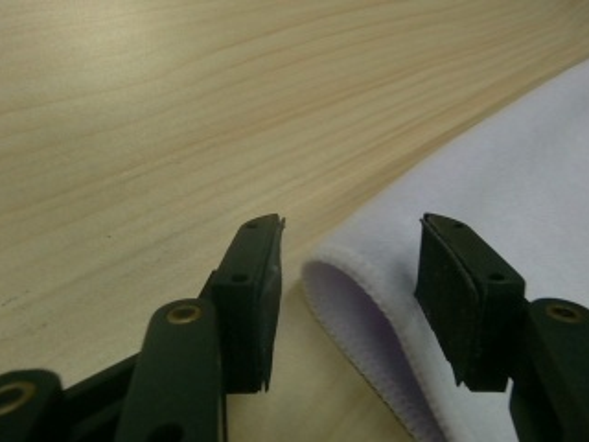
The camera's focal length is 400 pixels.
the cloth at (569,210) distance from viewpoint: 18 centimetres
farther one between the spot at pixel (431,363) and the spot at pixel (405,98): the spot at pixel (405,98)
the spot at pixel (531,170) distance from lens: 18 centimetres
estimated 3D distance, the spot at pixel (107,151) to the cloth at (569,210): 20 centimetres
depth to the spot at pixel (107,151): 14 centimetres
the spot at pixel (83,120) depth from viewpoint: 15 centimetres
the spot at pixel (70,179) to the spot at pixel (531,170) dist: 19 centimetres
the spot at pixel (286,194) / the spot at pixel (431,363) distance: 8 centimetres
